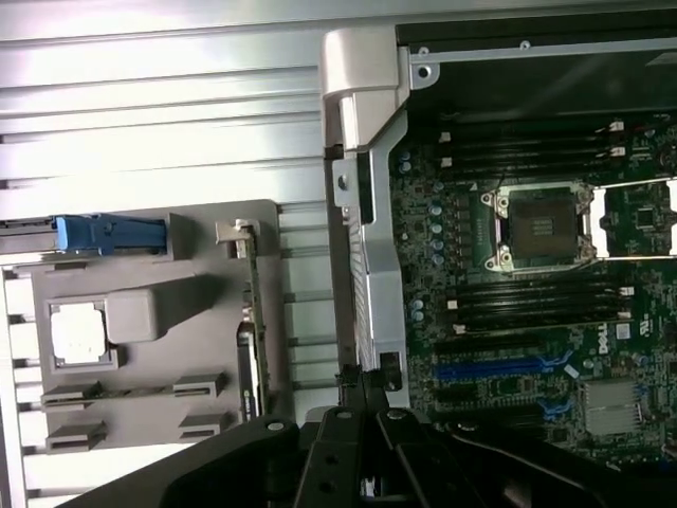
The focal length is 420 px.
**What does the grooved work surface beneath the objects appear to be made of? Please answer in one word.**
Metal

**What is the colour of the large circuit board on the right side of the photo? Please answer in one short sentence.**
The large circuit board is green.

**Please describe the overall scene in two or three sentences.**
The photo looks down on an open computer chassis on the right, in which a circuit board with a processor socket and several long slots is visible. On the left, a moulded holder carries several computer components on a grooved surface. Dark gripper parts extend into view at the bottom edge.

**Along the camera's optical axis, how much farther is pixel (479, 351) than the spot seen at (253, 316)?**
About 6.5 centimeters

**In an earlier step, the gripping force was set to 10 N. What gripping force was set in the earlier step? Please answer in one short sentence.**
The gripping force was set to 10 N.

